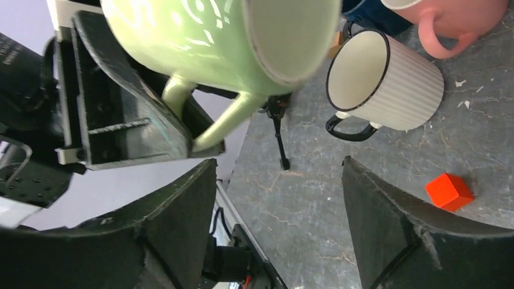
Operator: If the robot was trying to centre the white ribbed mug, did its aim overshoot to the left?
Robot: Yes
Operator: Which side of the frame, right or left, holds the handle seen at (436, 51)?
Robot: Right
